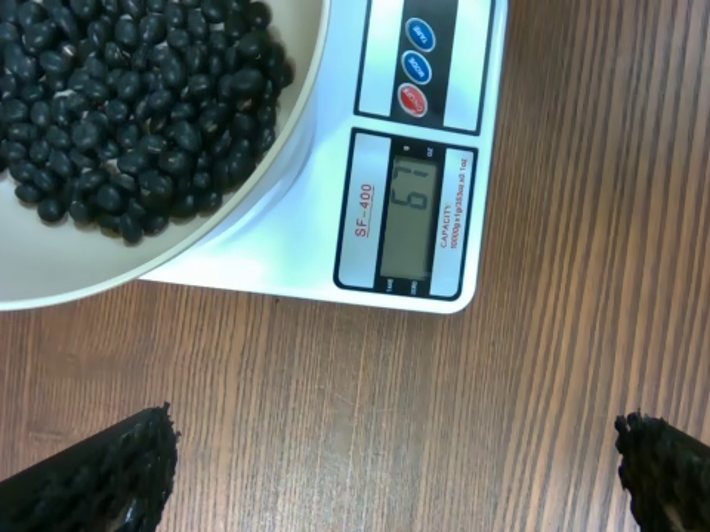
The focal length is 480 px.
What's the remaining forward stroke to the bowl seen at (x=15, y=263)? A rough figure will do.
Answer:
6 centimeters
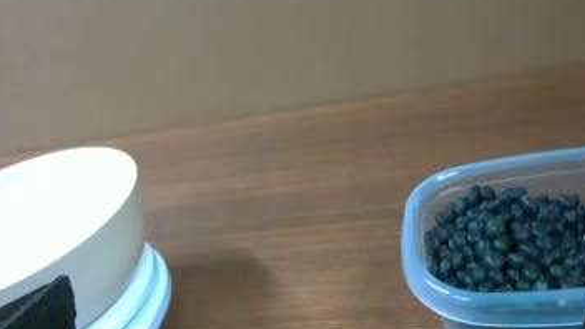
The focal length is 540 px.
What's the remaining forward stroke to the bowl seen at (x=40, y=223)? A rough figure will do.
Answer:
26 centimeters
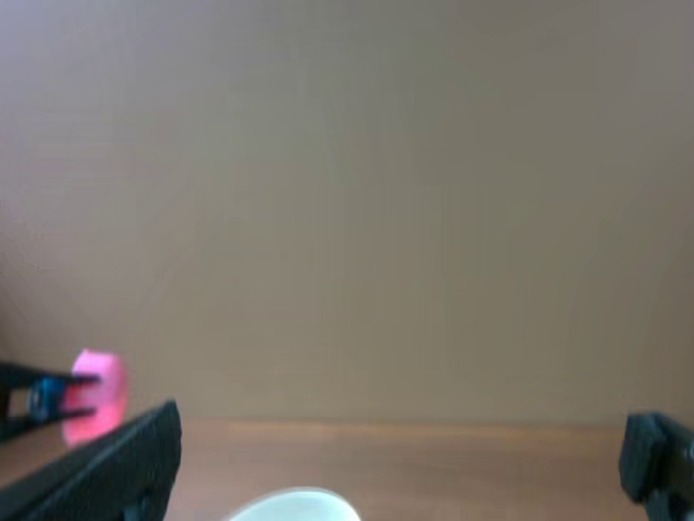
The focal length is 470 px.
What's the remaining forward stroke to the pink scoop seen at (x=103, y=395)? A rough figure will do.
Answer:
22 centimeters
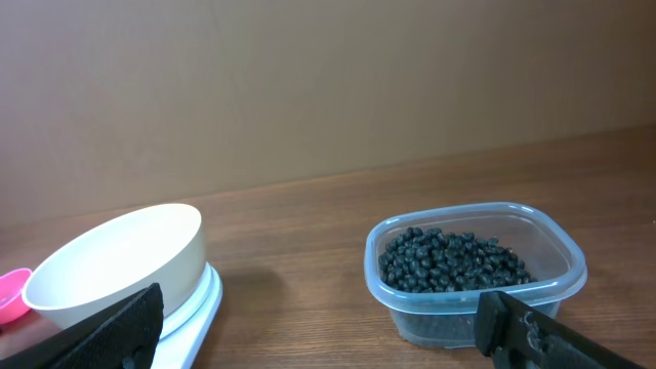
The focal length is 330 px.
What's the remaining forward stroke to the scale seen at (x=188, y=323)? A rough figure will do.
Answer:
17 centimeters
